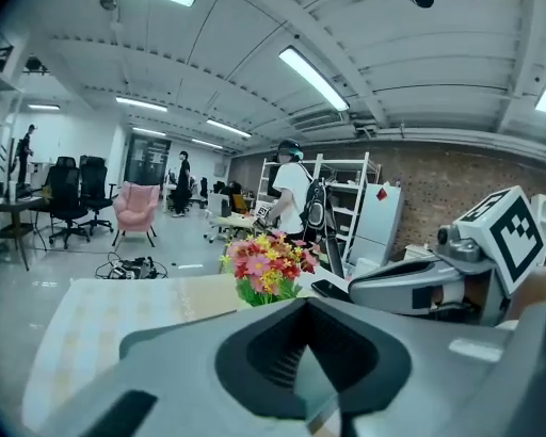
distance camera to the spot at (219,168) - 18.7 feet
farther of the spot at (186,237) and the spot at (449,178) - The spot at (186,237)
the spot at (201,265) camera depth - 6.6 feet
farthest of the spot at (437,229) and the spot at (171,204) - The spot at (171,204)
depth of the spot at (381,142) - 8.3 feet
